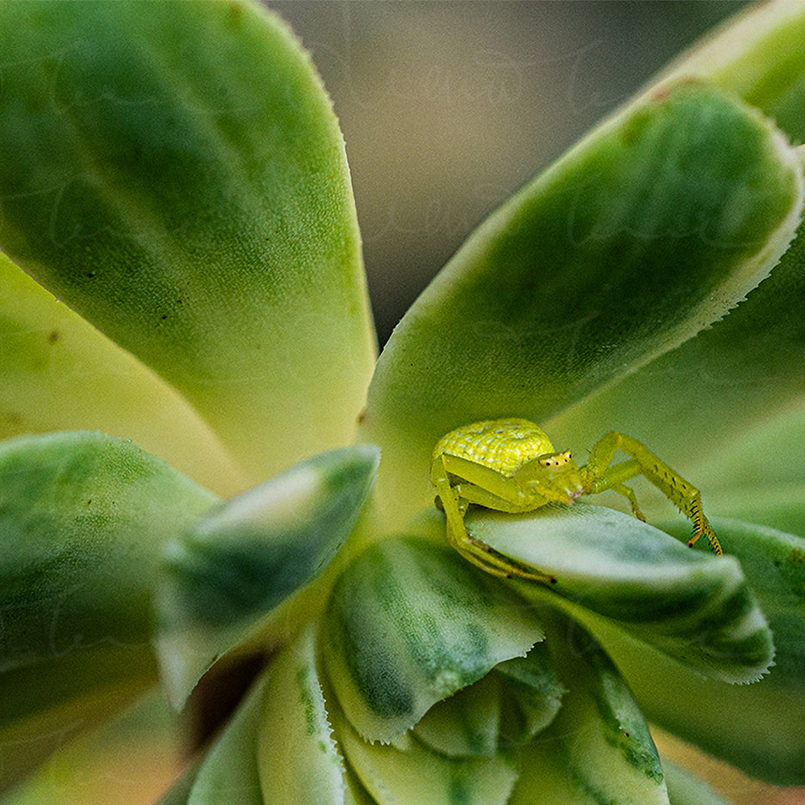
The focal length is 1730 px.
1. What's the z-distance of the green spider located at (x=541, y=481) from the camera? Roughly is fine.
8 cm.
